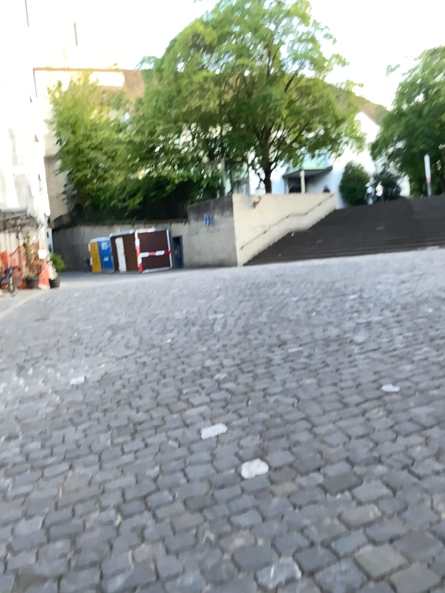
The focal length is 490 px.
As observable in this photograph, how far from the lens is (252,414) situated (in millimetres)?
3277

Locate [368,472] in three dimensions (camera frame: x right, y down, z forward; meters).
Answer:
(0.71, 0.88, 2.36)

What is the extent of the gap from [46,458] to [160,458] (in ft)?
2.46

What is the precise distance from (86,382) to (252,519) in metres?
2.97

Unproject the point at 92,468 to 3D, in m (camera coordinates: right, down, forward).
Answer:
(-0.74, 1.02, 2.81)

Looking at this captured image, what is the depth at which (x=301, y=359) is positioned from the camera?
177 inches

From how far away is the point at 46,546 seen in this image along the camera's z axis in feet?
6.96

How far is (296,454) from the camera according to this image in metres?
2.65

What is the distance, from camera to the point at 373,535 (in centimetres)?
192

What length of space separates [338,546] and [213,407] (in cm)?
170

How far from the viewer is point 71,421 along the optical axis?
143 inches

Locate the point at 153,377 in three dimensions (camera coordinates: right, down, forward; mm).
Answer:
(-620, 793, 4457)

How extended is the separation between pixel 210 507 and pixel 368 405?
137 cm

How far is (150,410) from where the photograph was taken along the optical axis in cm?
362

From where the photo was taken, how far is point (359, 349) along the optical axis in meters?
4.56

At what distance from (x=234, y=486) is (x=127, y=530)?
0.54 m

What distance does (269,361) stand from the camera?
179 inches
